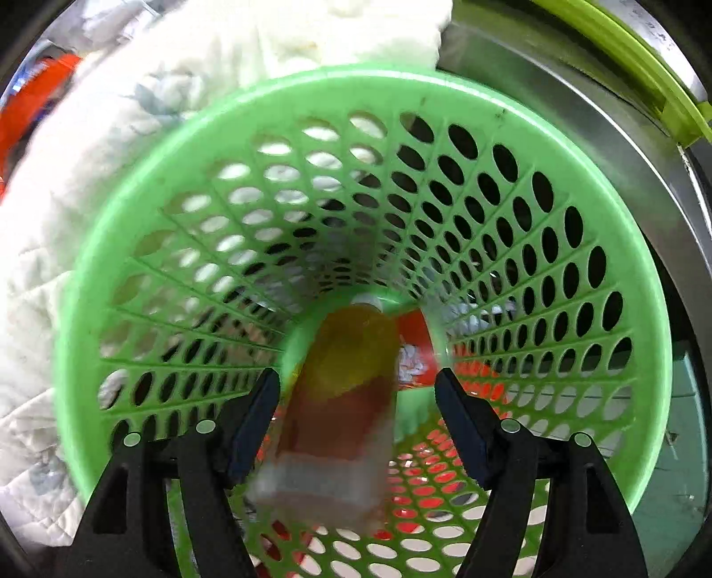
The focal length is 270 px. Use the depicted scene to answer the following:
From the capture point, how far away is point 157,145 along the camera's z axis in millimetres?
73

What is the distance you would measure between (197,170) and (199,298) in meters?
0.076

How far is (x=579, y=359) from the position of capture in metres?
0.112

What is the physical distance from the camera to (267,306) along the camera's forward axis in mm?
217

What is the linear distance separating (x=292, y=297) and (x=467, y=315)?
153 millimetres

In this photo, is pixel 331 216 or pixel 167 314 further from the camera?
pixel 331 216

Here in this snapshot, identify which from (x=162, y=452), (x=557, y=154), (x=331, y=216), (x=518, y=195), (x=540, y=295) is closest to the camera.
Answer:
(x=162, y=452)

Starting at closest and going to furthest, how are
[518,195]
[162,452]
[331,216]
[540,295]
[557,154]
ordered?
1. [162,452]
2. [557,154]
3. [518,195]
4. [540,295]
5. [331,216]

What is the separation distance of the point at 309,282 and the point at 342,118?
15.4cm

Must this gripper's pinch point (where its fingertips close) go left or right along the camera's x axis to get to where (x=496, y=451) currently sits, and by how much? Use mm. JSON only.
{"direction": "right", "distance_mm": 42}

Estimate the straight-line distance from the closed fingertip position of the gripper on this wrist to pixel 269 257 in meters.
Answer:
0.102

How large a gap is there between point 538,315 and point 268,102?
0.608 ft

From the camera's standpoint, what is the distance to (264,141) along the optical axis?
104 millimetres

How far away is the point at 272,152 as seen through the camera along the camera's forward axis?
0.370 feet

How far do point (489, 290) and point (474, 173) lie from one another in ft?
0.298

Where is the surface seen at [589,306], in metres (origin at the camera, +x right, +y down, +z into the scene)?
(0.125, 0.002, 0.106)

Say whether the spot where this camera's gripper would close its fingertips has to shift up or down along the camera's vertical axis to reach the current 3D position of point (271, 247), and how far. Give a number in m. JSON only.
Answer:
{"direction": "up", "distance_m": 0.073}

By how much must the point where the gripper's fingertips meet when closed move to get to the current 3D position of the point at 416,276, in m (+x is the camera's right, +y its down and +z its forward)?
(0.054, -0.060, 0.112)

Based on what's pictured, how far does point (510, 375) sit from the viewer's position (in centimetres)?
17.6

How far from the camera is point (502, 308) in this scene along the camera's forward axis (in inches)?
6.95

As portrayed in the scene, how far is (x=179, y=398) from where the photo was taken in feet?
0.426

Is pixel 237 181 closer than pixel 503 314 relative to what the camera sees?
Yes

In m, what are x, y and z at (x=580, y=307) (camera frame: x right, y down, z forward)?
(0.121, 0.002, 0.110)

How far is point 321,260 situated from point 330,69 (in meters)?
0.149

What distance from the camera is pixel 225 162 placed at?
0.101 meters

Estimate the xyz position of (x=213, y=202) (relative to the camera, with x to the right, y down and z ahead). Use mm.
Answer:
(-68, -48, 114)

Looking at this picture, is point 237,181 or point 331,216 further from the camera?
point 331,216
